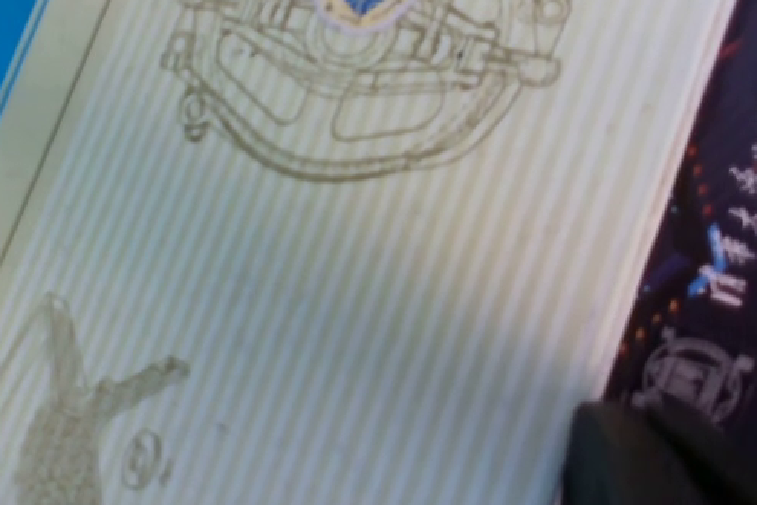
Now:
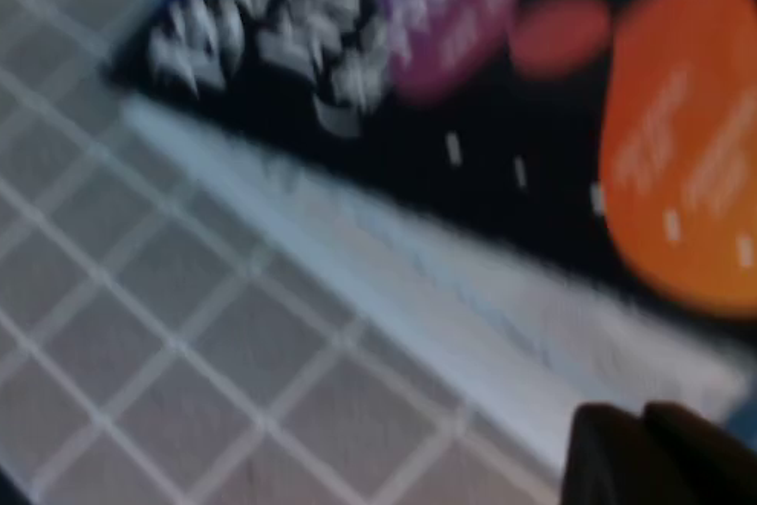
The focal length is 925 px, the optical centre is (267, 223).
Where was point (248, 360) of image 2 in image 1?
out of view
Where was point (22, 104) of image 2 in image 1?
out of view
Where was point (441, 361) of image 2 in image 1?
out of view
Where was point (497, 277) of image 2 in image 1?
out of view
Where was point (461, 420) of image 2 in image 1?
out of view
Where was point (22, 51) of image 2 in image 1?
out of view
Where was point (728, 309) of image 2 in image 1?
out of view
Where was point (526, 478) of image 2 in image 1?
out of view
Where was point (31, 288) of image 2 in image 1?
out of view
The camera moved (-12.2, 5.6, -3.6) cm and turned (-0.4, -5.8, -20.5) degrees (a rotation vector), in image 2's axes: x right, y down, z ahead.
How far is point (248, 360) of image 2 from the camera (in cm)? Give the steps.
Match in image 1: out of view, so can't triangulate
Estimated depth ≈ 31.6 cm
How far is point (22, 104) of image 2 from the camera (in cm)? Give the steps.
Match in image 1: out of view, so can't triangulate
Estimated depth ≈ 39.3 cm
